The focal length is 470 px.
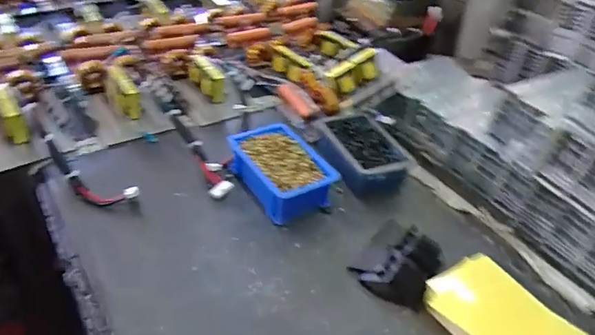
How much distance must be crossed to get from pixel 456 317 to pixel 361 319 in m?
0.101

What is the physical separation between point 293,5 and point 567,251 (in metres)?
0.763

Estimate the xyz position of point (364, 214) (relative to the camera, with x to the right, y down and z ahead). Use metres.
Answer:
(0.093, 0.066, 0.649)

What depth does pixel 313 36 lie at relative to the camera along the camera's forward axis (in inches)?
38.54

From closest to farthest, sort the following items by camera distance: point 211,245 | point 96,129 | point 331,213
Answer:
point 211,245, point 331,213, point 96,129

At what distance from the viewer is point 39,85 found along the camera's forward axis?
0.790m

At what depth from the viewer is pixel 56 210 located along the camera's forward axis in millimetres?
616

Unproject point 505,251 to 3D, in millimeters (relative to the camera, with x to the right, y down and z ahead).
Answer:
(279, 112, 627)

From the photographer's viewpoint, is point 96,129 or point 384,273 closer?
point 384,273

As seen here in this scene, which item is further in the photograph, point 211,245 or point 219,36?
point 219,36

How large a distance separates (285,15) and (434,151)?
504mm

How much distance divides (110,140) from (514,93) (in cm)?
59.1

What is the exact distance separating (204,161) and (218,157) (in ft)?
0.082

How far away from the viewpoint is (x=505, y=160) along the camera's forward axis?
25.87 inches

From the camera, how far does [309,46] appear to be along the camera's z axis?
0.995 metres

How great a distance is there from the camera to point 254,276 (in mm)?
547

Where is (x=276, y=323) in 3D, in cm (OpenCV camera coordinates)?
(-2.2, 16.7, 49.9)

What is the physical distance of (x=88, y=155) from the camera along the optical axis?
27.43 inches

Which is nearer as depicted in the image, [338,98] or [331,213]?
[331,213]

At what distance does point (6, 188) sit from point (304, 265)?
573mm

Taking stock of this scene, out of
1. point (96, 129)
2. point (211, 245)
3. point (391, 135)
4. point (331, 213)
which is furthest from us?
point (391, 135)

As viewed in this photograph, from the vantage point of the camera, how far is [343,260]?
22.72 inches

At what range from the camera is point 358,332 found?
1.643ft
